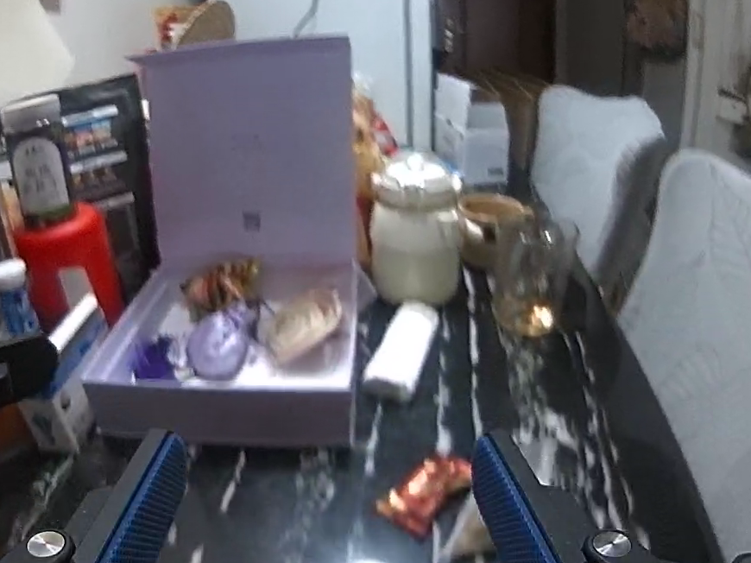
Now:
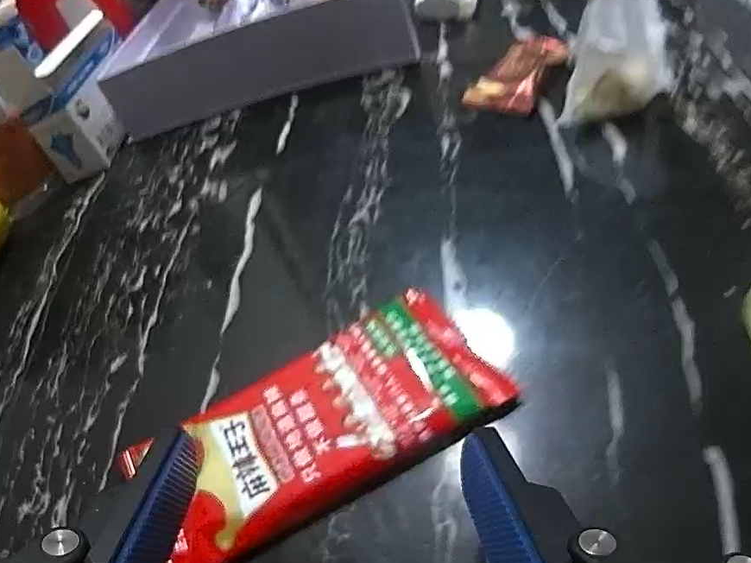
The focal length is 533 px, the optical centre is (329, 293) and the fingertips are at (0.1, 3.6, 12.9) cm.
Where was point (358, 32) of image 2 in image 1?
[307, 417]
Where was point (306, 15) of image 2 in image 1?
[266, 395]
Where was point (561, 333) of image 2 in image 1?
out of view
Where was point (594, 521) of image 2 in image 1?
out of view
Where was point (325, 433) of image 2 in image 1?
out of view
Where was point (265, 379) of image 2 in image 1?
out of view
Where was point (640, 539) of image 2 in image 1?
out of view
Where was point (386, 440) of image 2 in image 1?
out of view
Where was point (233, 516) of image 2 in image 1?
out of view
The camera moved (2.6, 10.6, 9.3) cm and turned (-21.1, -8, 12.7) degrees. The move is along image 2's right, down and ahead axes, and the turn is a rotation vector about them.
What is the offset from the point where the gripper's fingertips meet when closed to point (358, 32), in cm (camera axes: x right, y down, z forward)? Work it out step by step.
Same point in image 1: (307, 417)
Lens distortion: too large to triangulate
Depth by eye ≈ 30.5 cm
Right of the camera ≈ 1.9 cm
Down from the camera ≈ -16.4 cm
From the fingertips = (right, down, depth) − fingertips = (1.9, -16.4, 30.5) − (0.1, 3.6, 12.9) = (1.8, -20.0, 17.6) cm
Between the fingers? no
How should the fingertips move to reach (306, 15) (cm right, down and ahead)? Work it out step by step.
Same point in image 1: (266, 395)
Lens distortion: too large to triangulate
Depth by eye ≈ 29.7 cm
Right of the camera ≈ -1.4 cm
Down from the camera ≈ -17.2 cm
From the fingertips = (right, down, depth) − fingertips = (-1.4, -17.2, 29.7) − (0.1, 3.6, 12.9) = (-1.5, -20.8, 16.8) cm
Between the fingers? no
